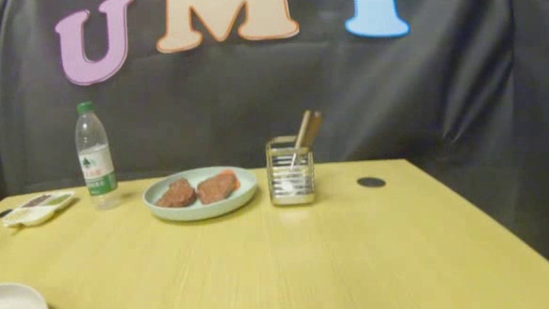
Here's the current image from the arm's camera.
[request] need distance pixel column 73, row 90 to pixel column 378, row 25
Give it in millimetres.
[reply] roughly 925 mm
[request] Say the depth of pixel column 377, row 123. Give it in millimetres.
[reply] roughly 794 mm
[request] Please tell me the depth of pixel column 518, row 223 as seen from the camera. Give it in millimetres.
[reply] roughly 694 mm
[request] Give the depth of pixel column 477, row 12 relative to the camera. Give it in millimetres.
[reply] roughly 702 mm
